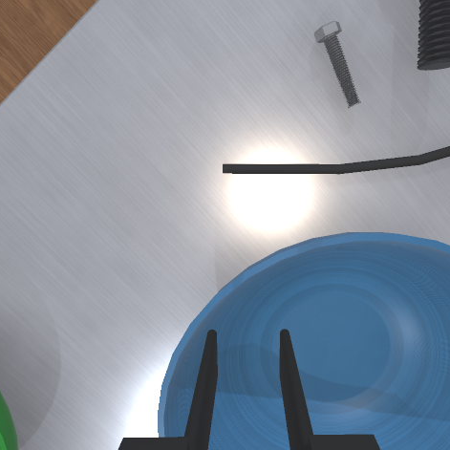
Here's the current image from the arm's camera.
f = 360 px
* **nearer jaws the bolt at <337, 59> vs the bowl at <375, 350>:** the bowl
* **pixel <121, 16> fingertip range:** 0.186 m
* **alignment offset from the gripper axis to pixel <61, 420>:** left: 0.128 m / down: 0.108 m
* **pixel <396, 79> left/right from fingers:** right: 0.084 m
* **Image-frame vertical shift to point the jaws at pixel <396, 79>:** up
